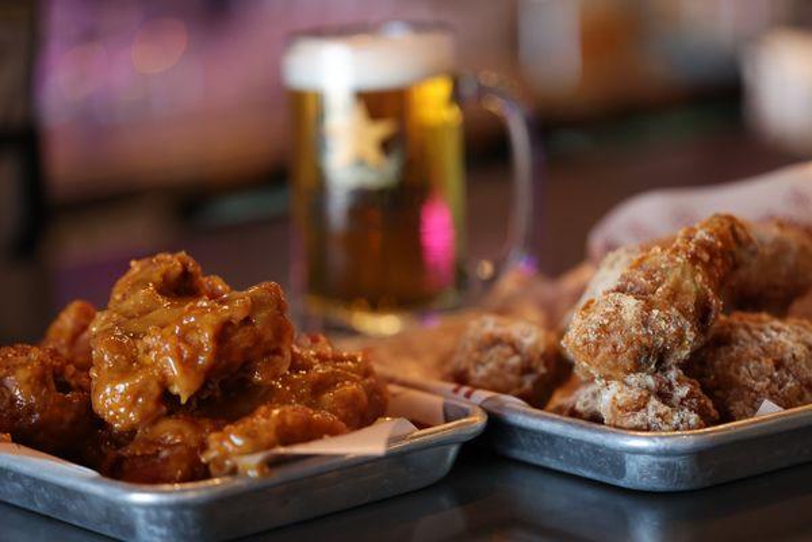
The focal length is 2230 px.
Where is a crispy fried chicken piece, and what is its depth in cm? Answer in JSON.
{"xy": [182, 339], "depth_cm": 75.7}
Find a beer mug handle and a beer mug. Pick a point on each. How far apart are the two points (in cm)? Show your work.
Beer mug handle: at (520, 161), depth: about 110.5 cm
Beer mug: at (386, 174), depth: about 104.0 cm
Difference in the image plane: about 6.6 cm
Depth difference = 110.5 - 104.0 = 6.5 cm
Distance = sqrt(difference in the image plane^2 + depth difference^2) = sqrt(6.6^2 + 6.5^2) = 9.3 cm
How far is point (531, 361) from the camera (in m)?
0.835
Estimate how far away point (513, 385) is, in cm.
83.4
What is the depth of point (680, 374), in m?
0.781
